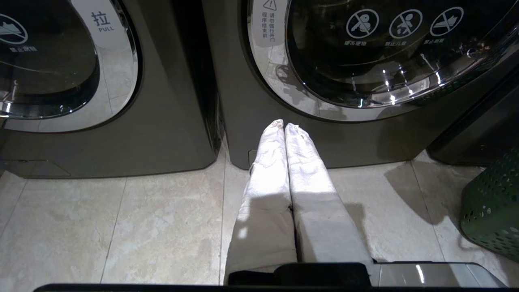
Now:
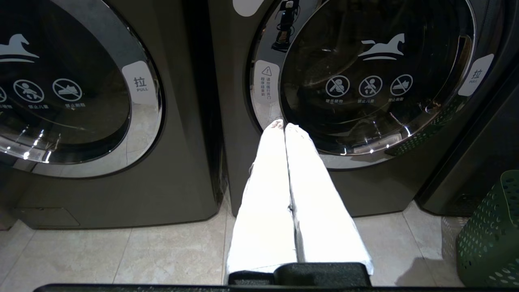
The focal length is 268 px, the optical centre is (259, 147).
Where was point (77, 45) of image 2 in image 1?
out of view
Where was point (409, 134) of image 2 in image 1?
[441, 82]
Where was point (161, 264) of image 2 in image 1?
[159, 214]
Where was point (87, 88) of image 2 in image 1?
[32, 26]
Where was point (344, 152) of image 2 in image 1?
[359, 104]
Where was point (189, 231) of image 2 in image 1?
[186, 180]
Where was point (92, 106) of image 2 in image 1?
[46, 51]
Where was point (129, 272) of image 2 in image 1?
[128, 221]
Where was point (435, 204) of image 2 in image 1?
[448, 154]
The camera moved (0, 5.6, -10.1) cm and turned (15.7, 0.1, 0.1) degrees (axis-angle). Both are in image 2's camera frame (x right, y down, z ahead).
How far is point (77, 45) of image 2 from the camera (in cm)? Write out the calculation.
Match in image 1: out of view, so can't triangulate
Depth by eye ~ 50.3 cm
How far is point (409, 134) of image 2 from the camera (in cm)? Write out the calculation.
Match in image 1: (441, 82)
Lens distortion: small
Without the rotation = (441, 82) rotated by (-15.7, -0.1, -0.1) degrees = (435, 156)
Disparity in x = 435 - 409 = 26 px
Pixels from centre = 435 - 259 = 176 px
Depth = (focal length * move right - pixels from centre * move ahead) / disparity = (268 * 0 - 176 * (-10.1)) / 26 = (0 - (-1777.6)) / 26 = 1777.6 / 26 = 68.4 cm
